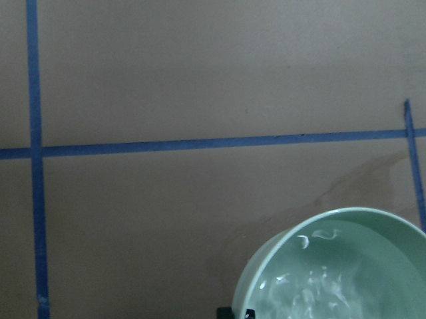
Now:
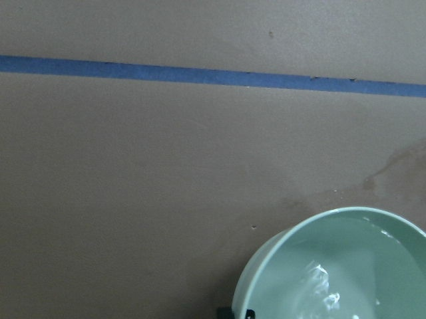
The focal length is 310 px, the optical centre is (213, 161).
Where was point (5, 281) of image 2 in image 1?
[99, 279]
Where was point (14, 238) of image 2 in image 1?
[102, 254]
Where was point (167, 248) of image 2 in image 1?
[191, 253]
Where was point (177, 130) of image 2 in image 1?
[192, 179]
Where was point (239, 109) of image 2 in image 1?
[230, 162]
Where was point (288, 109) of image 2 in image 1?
[261, 158]
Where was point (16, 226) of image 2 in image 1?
[103, 247]
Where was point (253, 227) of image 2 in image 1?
[244, 236]
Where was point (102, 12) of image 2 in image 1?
[140, 111]
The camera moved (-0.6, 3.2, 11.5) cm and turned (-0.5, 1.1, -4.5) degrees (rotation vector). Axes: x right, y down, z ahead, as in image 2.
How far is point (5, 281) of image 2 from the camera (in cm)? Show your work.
Same point in image 1: (99, 279)
Lens distortion: small
Without the rotation = (99, 279) rotated by (0.5, -1.1, 4.5) degrees = (84, 267)
Parallax in x = 84 - 5 = 79 px
Pixels from centre = 84 - 213 = -129 px
Depth = (focal length · move right - pixels from centre · move ahead) / parallax = (310 · (-0.6) - (-129) · 11.5) / 79 = (-186 - (-1483.5)) / 79 = 1297.5 / 79 = 16.4 cm
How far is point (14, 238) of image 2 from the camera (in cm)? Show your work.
Same point in image 1: (102, 254)
Lens distortion: small
Without the rotation = (102, 254) rotated by (0.5, -1.1, 4.5) degrees = (89, 242)
Parallax in x = 89 - 14 = 75 px
Pixels from centre = 89 - 213 = -124 px
Depth = (focal length · move right - pixels from centre · move ahead) / parallax = (310 · (-0.6) - (-124) · 11.5) / 75 = (-186 - (-1426)) / 75 = 1240 / 75 = 16.5 cm
